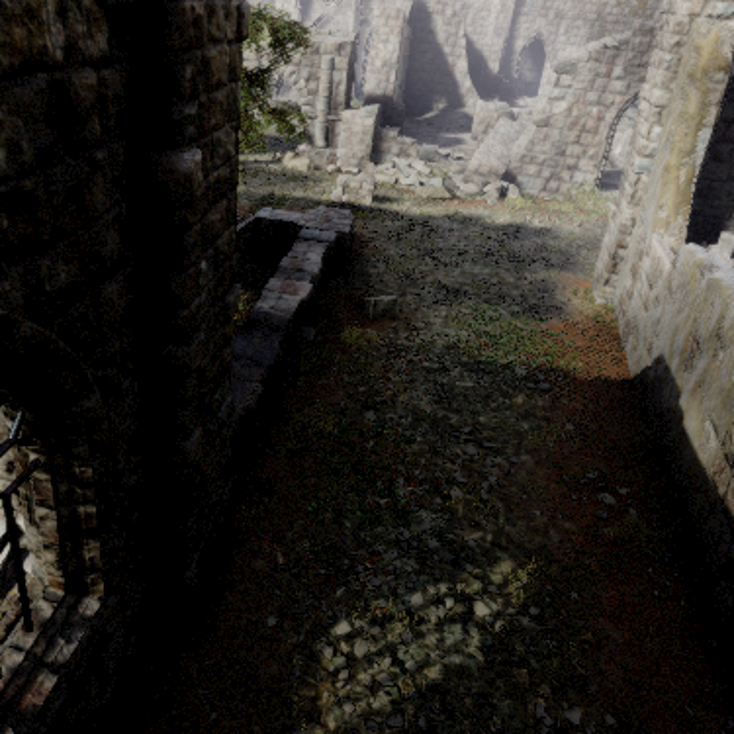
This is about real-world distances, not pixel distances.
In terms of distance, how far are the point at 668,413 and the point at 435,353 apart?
13.6ft

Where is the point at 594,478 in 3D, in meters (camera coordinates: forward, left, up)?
(10.14, -3.35, -1.57)

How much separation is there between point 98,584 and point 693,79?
43.2 ft

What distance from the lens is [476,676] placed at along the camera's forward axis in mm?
7231

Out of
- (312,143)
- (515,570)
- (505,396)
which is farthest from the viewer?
(312,143)

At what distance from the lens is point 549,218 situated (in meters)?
21.5

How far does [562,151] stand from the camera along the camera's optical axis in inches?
897

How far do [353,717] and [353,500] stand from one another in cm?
276

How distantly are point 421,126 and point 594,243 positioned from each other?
14.0m

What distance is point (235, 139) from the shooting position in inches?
209

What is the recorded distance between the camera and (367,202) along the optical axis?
67.3 feet

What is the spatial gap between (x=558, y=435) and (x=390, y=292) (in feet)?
18.5

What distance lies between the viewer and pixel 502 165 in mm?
23075

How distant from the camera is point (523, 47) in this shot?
126ft

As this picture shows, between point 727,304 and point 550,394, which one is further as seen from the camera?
point 550,394

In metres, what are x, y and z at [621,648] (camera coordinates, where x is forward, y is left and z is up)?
(7.79, -2.75, -3.00)

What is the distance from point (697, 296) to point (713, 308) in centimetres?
59

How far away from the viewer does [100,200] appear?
383 cm

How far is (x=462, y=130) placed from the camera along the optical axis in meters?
30.4

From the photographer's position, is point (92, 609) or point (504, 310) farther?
point (504, 310)

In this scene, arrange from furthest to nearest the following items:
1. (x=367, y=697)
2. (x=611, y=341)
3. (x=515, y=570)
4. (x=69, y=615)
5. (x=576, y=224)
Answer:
(x=576, y=224) → (x=611, y=341) → (x=515, y=570) → (x=367, y=697) → (x=69, y=615)

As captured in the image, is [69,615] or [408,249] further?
[408,249]

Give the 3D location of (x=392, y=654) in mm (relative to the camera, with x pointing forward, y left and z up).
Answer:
(7269, -225, -2969)
